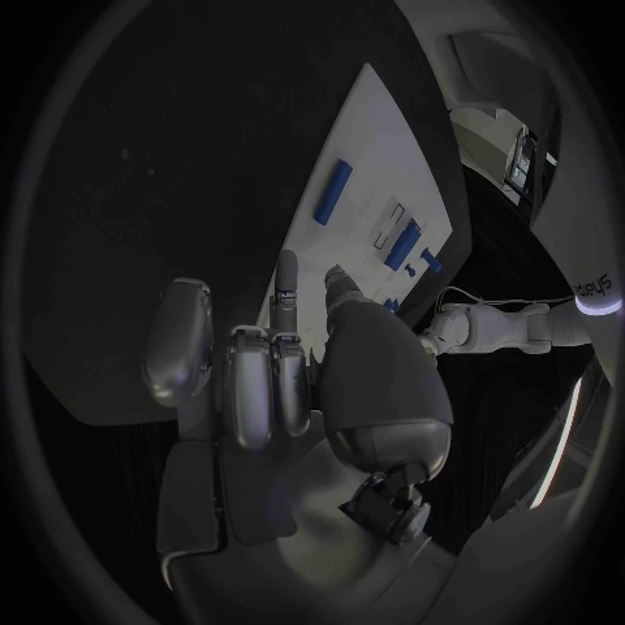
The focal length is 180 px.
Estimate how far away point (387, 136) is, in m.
0.133
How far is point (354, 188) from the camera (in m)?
0.161
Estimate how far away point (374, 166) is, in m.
0.152
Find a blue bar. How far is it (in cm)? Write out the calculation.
Position in the image: (341, 172)
Endpoints: (318, 221), (346, 163)
Size in the image = √((346 - 318)² + (221 - 163)²) = 64 px
True size ≈ 5.0 cm
Distance from the camera = focal length · true size / size in the image = 180 · 5.0 / 64 = 14.1 cm
